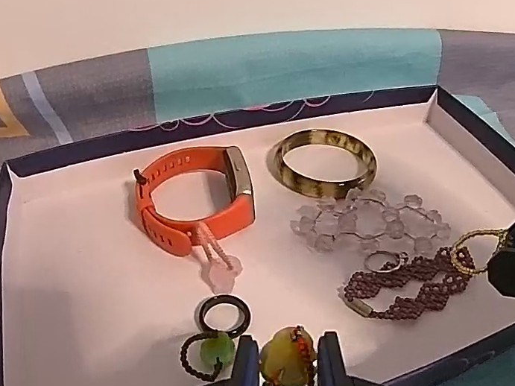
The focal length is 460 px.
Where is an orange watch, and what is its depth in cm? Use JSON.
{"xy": [174, 237], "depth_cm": 21.1}
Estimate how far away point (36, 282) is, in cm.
20.0
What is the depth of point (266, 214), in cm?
24.5
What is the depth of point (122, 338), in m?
0.184
